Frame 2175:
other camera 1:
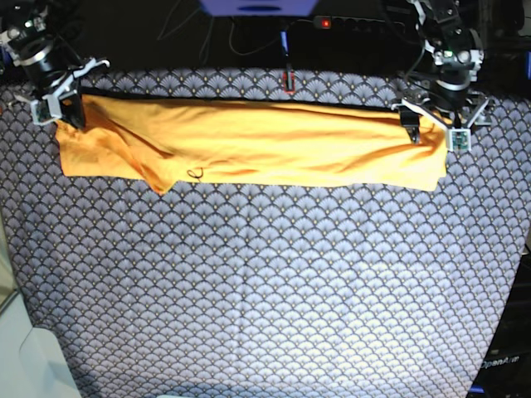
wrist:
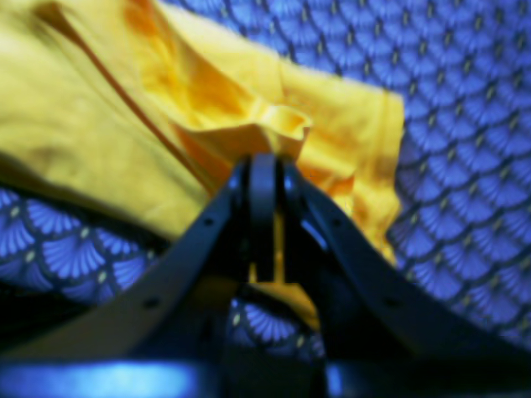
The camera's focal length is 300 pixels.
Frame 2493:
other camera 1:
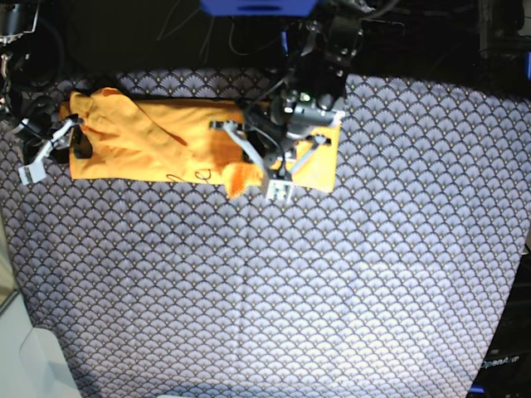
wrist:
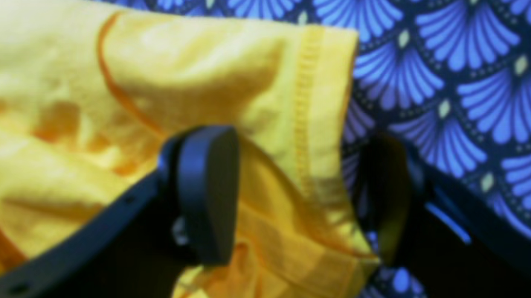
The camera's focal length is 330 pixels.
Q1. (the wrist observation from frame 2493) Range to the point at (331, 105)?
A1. 82 mm.

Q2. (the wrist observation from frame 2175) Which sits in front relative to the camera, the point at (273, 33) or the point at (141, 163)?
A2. The point at (141, 163).

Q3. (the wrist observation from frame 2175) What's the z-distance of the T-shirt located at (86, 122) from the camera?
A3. 165 mm.

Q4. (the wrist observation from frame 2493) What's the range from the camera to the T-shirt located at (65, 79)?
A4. 101 mm.

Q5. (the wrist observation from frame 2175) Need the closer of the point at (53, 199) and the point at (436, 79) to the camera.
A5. The point at (53, 199).

